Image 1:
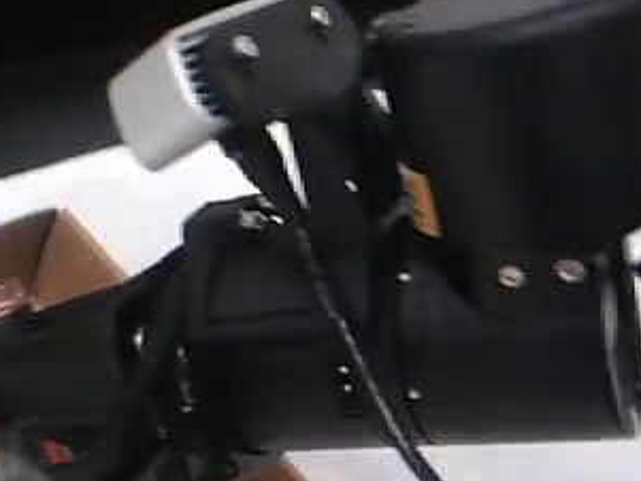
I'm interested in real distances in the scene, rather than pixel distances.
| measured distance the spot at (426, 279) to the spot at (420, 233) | 11 mm |
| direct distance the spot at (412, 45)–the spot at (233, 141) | 42 mm |
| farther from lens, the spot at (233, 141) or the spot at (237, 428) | The spot at (237, 428) |
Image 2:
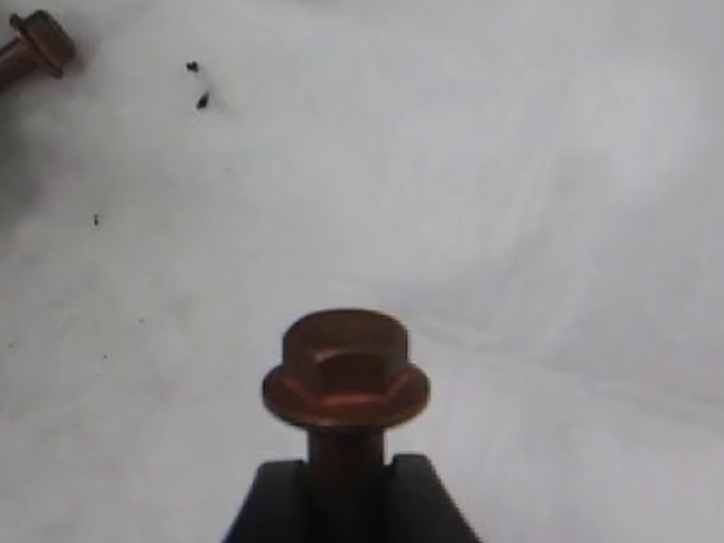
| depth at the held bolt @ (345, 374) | 97 mm |
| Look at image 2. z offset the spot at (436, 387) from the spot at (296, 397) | 145 mm |
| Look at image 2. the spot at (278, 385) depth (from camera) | 101 mm |
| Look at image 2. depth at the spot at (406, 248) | 245 mm |
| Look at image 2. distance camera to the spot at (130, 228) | 243 mm |
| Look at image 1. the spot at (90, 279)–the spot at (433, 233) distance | 194 mm |
